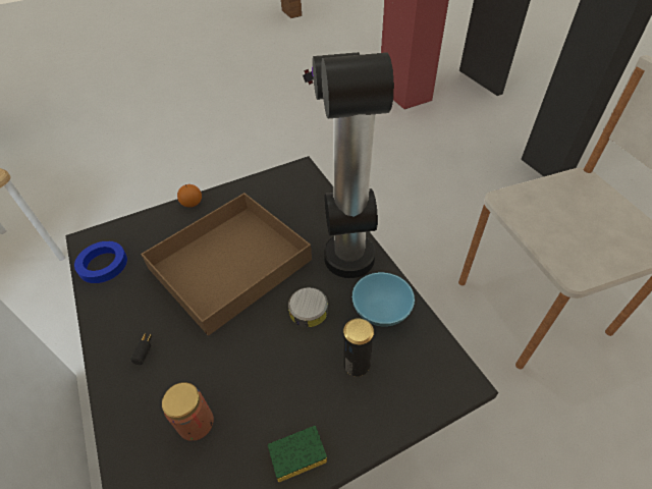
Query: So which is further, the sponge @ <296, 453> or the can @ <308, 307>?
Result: The can.
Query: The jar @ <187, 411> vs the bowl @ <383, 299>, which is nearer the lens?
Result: The jar.
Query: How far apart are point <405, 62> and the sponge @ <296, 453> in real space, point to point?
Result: 223.1 centimetres.
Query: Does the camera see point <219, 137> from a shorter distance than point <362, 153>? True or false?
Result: False.
